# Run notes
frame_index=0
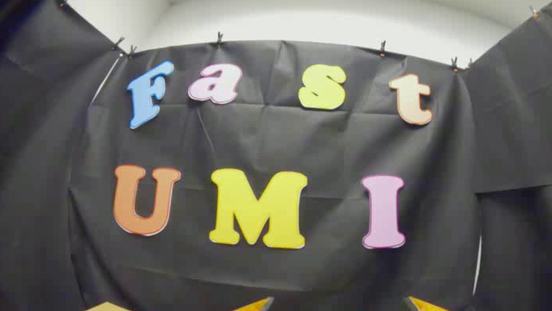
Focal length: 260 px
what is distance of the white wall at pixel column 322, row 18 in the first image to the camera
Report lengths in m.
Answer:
Approx. 1.140 metres.
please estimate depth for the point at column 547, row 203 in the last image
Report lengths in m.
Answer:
Approx. 0.389 metres.
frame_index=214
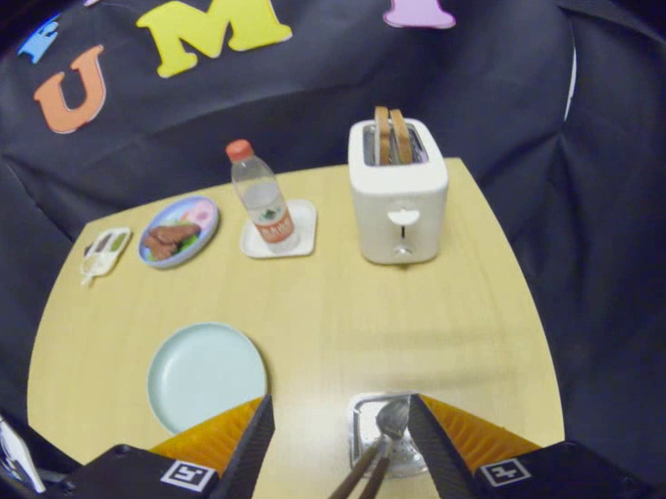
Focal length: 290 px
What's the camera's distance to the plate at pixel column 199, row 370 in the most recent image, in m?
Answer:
Approx. 0.364 metres.
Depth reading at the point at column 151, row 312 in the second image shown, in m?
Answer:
Approx. 0.457 metres.
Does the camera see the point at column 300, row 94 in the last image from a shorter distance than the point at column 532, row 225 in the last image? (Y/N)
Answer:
Y.
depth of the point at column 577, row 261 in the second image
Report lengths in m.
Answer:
Approx. 0.615 metres.
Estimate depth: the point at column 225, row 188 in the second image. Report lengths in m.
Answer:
Approx. 0.686 metres.
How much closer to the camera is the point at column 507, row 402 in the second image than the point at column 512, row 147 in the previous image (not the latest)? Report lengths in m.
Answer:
0.302 metres.
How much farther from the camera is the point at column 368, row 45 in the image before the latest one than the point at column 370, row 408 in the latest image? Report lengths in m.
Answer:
0.746 metres.
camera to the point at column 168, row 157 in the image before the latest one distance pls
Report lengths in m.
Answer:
Approx. 0.980 metres.
